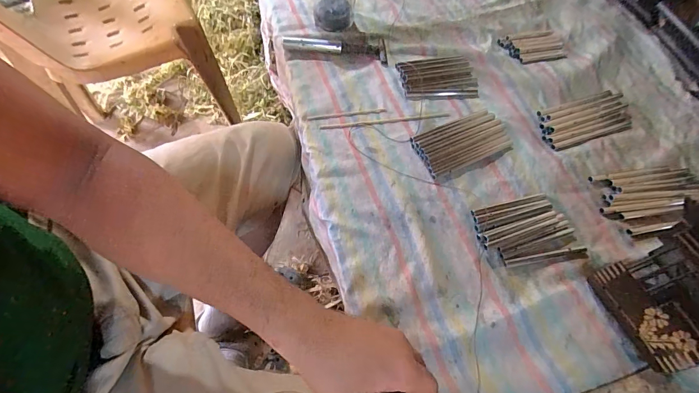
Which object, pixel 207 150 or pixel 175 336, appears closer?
pixel 175 336

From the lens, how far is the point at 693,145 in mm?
487

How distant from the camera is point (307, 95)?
1.670ft

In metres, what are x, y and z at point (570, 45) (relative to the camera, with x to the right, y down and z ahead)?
(0.372, -0.255, 0.580)

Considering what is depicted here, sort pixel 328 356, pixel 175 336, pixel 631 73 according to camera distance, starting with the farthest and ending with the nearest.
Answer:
pixel 631 73 → pixel 175 336 → pixel 328 356

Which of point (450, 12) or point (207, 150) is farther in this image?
point (450, 12)

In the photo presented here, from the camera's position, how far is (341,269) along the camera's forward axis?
1.269 feet

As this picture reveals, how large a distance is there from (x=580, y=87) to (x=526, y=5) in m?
0.215

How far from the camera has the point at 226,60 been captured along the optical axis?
107.9 cm

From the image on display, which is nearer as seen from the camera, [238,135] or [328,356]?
[328,356]

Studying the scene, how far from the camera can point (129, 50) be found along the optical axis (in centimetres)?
76.5

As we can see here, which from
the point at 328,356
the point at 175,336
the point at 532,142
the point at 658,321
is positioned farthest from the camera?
the point at 532,142

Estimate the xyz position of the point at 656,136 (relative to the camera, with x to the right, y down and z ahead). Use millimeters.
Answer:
(443, -87, 497)

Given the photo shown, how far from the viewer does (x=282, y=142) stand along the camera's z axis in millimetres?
558

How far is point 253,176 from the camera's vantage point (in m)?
0.505

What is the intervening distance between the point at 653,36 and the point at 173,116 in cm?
121.6

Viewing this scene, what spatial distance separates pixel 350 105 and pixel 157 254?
33.4 centimetres

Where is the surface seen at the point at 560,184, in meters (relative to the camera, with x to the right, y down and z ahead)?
(0.271, -0.016, 0.443)

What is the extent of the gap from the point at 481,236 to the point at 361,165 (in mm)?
172

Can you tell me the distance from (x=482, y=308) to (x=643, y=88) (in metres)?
0.469

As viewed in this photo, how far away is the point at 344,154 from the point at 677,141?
0.477 meters

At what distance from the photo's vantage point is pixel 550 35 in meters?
0.591

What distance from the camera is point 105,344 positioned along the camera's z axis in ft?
1.186
